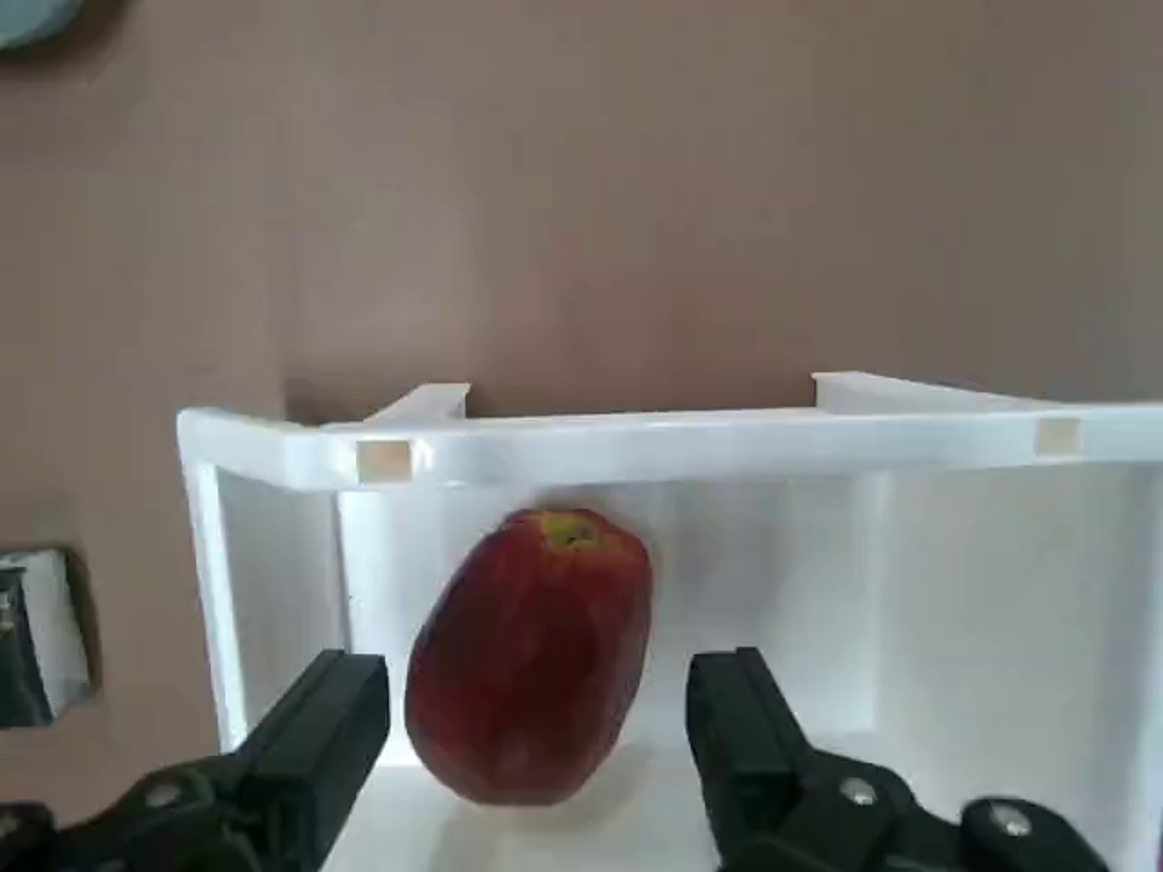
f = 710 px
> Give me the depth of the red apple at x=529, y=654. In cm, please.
I'd estimate 18.5 centimeters.
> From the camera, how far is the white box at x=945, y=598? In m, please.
0.226 meters.
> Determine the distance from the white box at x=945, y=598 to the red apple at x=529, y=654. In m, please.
Roughly 0.138 meters.
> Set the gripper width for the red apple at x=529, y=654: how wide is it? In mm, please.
Looks like 65 millimeters.
